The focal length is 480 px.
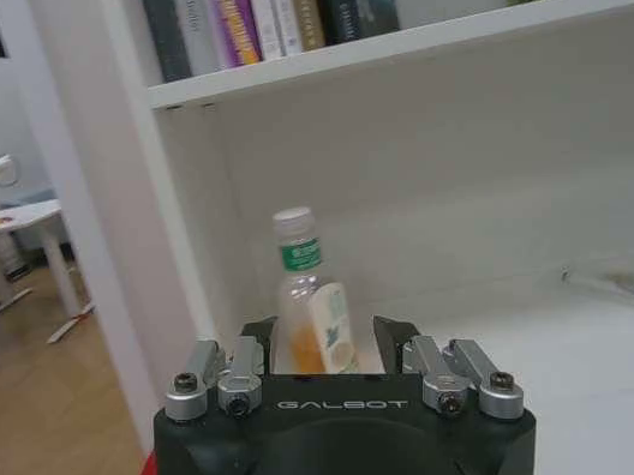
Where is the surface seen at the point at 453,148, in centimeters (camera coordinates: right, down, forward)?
(17.6, -11.6, 61.4)

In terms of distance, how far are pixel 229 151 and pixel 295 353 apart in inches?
11.17

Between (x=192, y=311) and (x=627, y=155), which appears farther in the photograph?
(x=627, y=155)

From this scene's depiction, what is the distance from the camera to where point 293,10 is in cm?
40.0

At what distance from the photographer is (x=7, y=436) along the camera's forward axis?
1.833 metres

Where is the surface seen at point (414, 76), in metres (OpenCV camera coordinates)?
(0.122, -0.202, 0.589)

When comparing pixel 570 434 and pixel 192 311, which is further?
pixel 192 311

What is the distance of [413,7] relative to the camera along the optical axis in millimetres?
561

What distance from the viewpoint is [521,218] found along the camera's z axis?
639mm

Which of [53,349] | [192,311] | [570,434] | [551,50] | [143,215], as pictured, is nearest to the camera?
[570,434]

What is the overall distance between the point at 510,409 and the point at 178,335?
2.065 feet

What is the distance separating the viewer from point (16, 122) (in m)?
4.194

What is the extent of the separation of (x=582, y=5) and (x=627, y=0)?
33 mm

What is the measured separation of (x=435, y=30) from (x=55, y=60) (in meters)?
0.488

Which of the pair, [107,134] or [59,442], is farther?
[59,442]

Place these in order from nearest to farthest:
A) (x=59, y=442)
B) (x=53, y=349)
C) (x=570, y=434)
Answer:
(x=570, y=434) < (x=59, y=442) < (x=53, y=349)

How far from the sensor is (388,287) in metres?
0.668

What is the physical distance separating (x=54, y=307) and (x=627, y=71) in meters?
3.440

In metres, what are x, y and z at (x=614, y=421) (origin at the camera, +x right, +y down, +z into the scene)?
(0.230, 0.143, 0.375)

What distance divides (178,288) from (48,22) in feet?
1.263

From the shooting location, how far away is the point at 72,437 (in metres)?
1.747

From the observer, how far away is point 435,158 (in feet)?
2.027

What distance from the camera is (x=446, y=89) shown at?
0.593 meters
